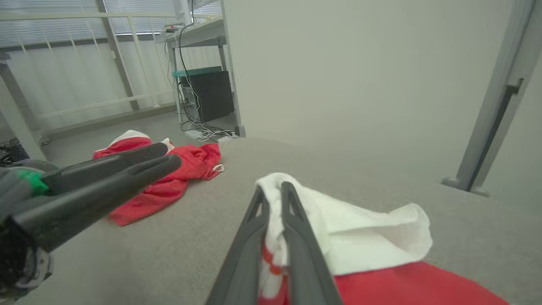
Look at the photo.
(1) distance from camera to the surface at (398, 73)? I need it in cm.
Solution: 56.9
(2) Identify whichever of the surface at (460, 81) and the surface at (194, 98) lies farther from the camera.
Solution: surface at (194, 98)
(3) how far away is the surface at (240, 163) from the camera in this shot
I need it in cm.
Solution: 44.7
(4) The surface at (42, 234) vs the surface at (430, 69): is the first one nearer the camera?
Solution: yep
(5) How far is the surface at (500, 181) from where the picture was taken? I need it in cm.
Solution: 48.7
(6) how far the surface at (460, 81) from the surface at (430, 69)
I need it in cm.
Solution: 7.4
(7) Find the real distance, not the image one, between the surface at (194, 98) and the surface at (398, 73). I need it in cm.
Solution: 174.3
